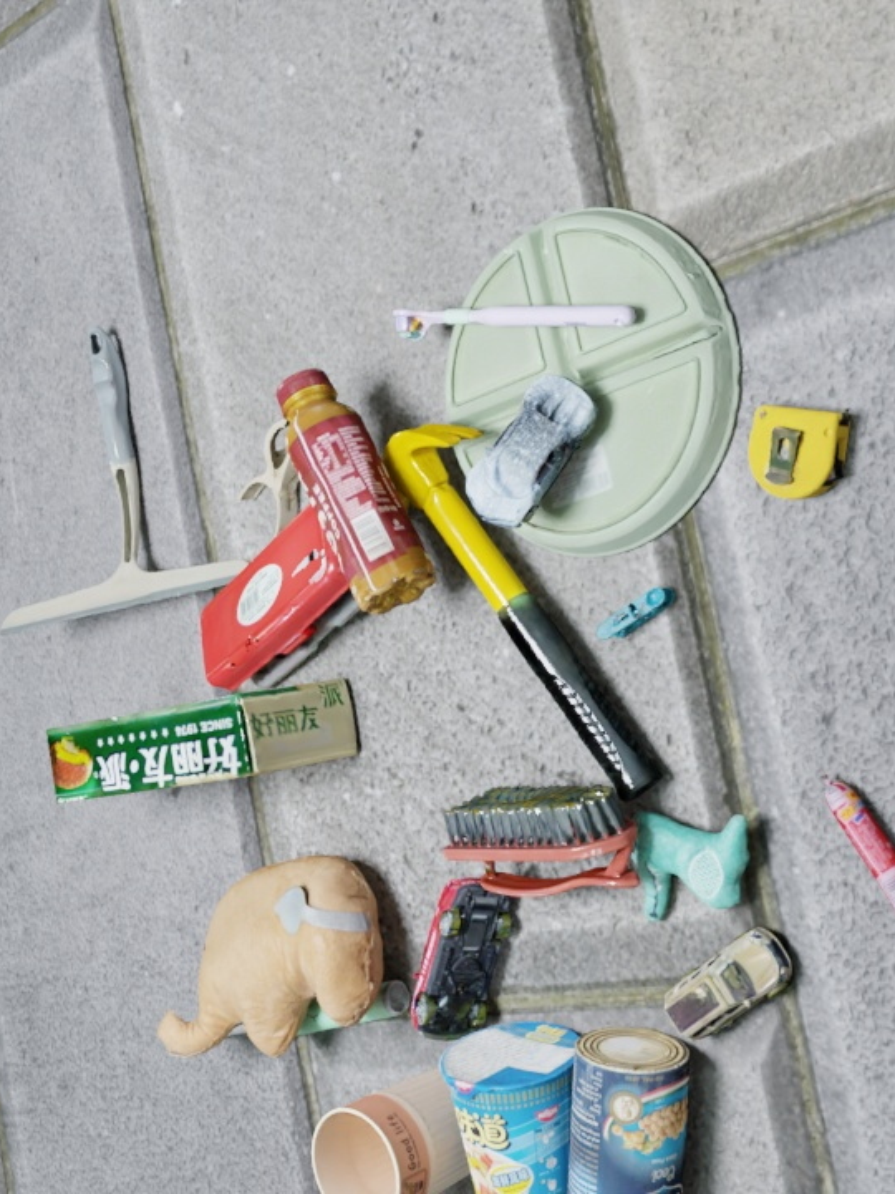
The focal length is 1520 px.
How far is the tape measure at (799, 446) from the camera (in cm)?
90.4
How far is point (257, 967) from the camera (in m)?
1.12
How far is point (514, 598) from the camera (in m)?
1.01
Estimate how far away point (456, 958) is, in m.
1.05
